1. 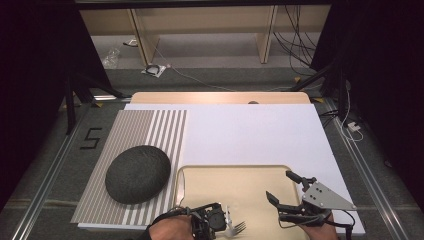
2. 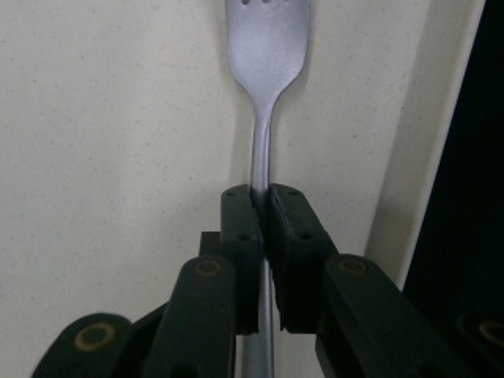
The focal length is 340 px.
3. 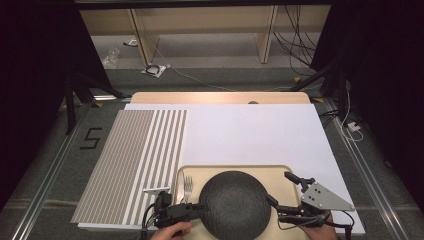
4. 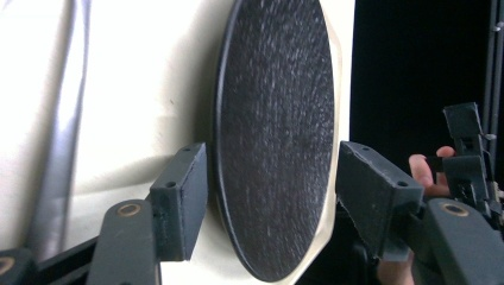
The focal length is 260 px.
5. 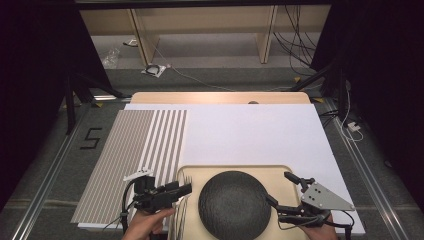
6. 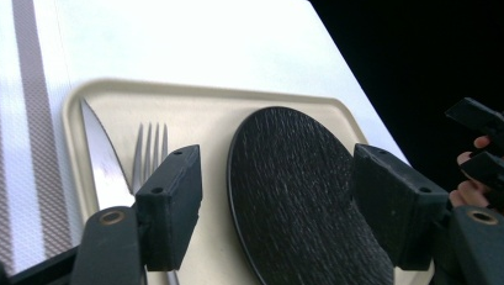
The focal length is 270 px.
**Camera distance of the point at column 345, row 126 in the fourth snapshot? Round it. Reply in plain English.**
From the look of it, the point at column 345, row 126 in the fourth snapshot is 50 cm from the camera.

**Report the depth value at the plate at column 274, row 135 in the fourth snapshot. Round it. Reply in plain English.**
Relative to the camera, the plate at column 274, row 135 in the fourth snapshot sits at a depth of 18 cm.

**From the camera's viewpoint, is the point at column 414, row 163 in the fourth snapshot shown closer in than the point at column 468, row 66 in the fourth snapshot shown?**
Yes

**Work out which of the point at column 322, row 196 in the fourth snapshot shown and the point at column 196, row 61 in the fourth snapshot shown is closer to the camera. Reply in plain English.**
Looking at the point at column 322, row 196 in the fourth snapshot shown and the point at column 196, row 61 in the fourth snapshot shown, what sits nearer the lens is the point at column 196, row 61 in the fourth snapshot shown.

